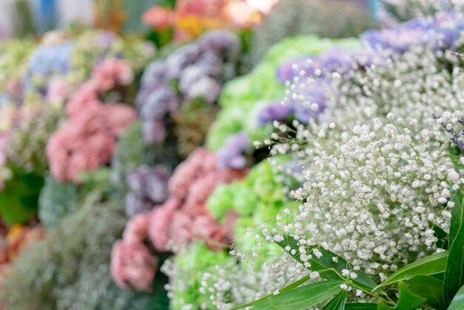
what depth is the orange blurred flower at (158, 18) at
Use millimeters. About 2745 millimeters.
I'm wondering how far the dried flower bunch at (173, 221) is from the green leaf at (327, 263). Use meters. Best guess: 0.609 meters.
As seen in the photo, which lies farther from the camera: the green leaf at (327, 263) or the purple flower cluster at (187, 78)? The purple flower cluster.
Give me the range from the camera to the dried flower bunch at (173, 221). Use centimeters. Roughly 166.4 centimeters.
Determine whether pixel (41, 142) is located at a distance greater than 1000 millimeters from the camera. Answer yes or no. yes
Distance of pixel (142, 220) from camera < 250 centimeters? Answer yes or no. yes
